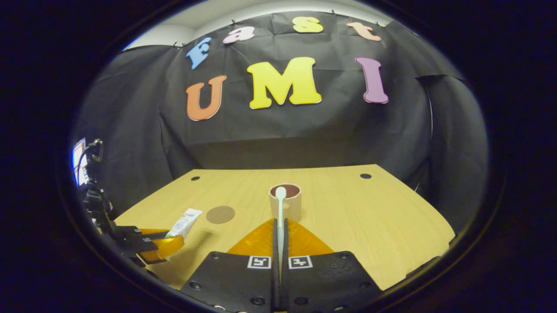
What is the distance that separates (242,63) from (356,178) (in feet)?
2.93

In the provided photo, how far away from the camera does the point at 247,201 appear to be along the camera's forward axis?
0.45 metres

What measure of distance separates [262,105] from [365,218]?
2.220 ft

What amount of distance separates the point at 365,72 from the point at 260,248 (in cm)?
79.9

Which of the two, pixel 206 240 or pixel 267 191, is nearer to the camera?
pixel 206 240

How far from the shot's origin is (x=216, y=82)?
2.095 feet

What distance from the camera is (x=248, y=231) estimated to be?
305 mm

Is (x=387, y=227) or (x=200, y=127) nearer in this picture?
(x=387, y=227)

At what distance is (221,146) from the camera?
0.72 metres

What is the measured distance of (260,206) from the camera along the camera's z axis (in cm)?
40.8

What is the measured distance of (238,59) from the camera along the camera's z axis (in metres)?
0.58

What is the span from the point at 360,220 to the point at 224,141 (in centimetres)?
72.5

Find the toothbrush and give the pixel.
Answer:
[280, 208]

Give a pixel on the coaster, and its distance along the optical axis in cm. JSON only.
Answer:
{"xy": [219, 214], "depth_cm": 37.4}

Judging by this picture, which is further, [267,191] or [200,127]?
[200,127]

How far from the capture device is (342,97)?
21.24 inches

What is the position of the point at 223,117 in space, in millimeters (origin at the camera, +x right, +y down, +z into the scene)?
(-306, -270, 681)

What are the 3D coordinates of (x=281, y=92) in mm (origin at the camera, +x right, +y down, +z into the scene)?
(8, -374, 602)

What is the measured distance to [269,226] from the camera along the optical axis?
4.93 inches
